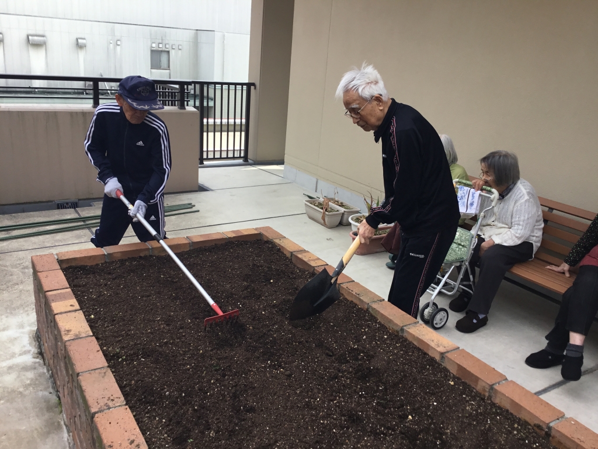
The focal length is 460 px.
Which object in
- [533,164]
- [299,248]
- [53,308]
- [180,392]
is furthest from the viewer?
[533,164]

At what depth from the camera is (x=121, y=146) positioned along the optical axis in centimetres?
326

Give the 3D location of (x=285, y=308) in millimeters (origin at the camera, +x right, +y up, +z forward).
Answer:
(-78, -482, 2643)

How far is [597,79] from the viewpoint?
3.53 metres

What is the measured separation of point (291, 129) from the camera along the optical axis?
7395mm

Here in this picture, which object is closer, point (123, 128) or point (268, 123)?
point (123, 128)

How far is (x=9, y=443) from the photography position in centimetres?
225

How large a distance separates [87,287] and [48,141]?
135 inches

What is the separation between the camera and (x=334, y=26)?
620cm

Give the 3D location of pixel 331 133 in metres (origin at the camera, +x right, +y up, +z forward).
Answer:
(0.46, 1.28, 6.49)

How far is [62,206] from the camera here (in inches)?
218

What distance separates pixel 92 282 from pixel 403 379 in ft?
6.11

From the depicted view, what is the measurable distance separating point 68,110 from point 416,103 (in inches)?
158

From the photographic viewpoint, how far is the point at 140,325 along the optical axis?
7.82 ft

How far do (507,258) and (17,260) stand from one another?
4.07 metres

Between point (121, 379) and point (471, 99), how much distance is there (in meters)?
3.99

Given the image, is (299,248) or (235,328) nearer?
(235,328)

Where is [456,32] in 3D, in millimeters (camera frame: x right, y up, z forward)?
(1565, 1908, 4605)

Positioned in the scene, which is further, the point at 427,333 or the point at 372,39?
the point at 372,39

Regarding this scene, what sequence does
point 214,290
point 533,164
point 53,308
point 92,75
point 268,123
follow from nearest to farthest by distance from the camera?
1. point 53,308
2. point 214,290
3. point 533,164
4. point 268,123
5. point 92,75

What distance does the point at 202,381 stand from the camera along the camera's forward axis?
2.03 meters

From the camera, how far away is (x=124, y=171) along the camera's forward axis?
3.36 m

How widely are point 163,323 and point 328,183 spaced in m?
4.51
